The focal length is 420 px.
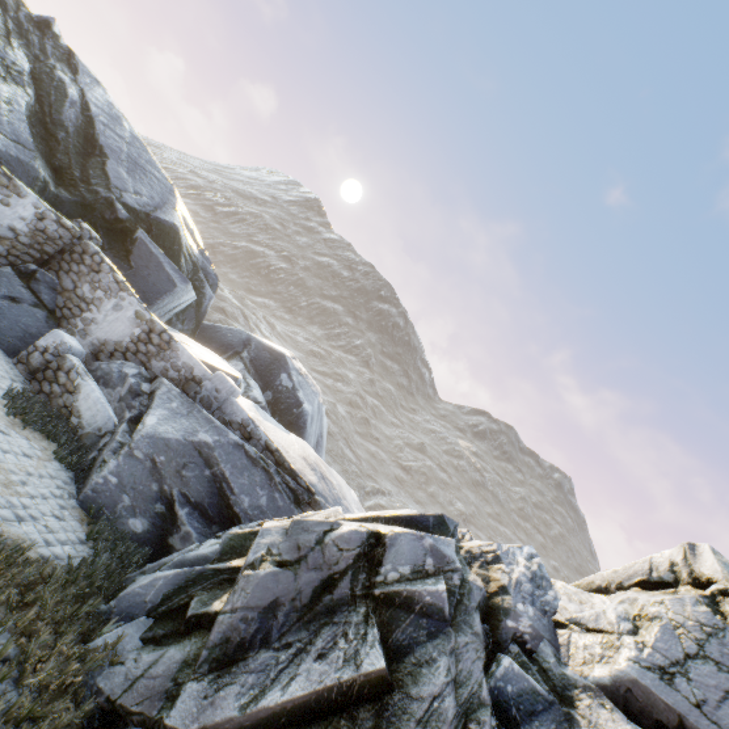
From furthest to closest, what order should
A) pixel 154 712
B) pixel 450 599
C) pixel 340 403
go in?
pixel 340 403 → pixel 450 599 → pixel 154 712

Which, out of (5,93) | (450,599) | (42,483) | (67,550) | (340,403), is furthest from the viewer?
(340,403)

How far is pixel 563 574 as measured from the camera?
236 ft

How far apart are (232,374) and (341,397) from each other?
4473 cm

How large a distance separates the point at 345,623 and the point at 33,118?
1767cm

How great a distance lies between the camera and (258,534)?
6639 mm

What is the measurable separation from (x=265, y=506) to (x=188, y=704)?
182 inches

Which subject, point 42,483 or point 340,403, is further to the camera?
point 340,403

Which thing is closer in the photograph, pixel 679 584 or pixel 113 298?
pixel 679 584

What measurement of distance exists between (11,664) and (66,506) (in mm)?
3473

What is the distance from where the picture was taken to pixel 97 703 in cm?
498

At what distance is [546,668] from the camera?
5321 millimetres

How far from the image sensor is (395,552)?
612 cm

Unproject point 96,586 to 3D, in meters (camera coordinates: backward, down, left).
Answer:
(-6.52, 3.29, 3.96)

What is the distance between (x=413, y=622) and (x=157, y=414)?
665cm

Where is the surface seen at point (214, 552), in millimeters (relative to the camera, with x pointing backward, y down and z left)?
(-7193, 3113, 2473)

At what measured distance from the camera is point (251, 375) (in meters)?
20.2

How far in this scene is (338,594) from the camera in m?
5.72

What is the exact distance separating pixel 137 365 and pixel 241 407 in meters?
2.96

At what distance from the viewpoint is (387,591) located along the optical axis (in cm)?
569

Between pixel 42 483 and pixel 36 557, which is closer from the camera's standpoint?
pixel 36 557

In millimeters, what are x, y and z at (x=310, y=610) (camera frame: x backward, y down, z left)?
(-5611, 3187, 693)

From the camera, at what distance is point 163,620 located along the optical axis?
236 inches
